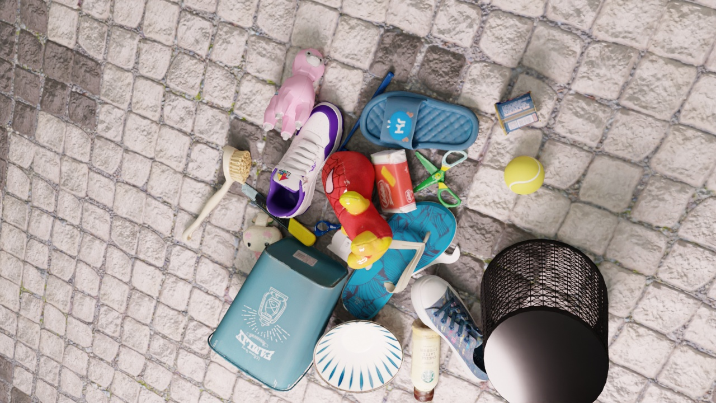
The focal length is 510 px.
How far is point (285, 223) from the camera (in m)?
1.047
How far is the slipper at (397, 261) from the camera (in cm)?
97.3
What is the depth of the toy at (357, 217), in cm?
93.2
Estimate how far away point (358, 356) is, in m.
0.991
